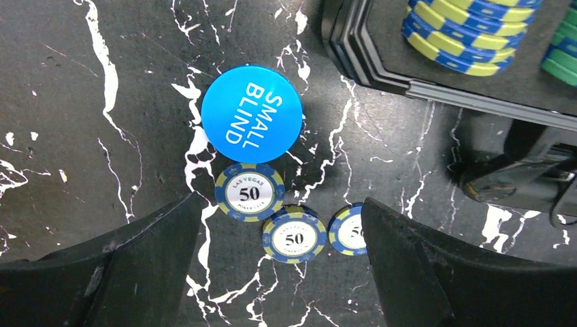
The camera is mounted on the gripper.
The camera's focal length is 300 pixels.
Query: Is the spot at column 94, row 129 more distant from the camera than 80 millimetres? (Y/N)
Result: Y
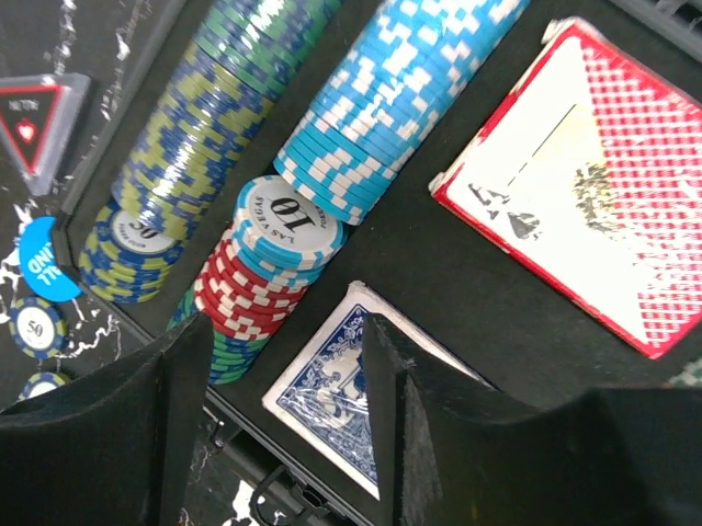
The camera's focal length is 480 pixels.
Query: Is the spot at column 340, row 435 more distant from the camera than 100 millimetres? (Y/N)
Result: Y
